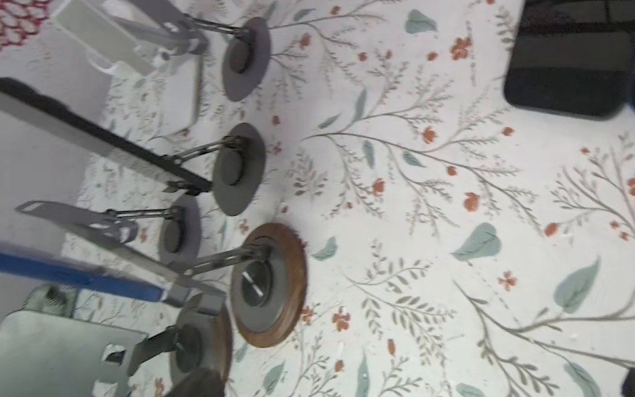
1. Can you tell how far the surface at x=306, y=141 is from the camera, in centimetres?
Approximately 38.0 centimetres
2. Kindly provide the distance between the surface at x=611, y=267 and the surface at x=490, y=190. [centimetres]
Approximately 8.0 centimetres
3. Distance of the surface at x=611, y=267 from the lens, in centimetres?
Approximately 18.9 centimetres
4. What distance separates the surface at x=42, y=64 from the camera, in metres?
Approximately 0.748 metres
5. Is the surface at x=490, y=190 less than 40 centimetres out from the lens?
Yes
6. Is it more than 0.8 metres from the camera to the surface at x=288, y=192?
No
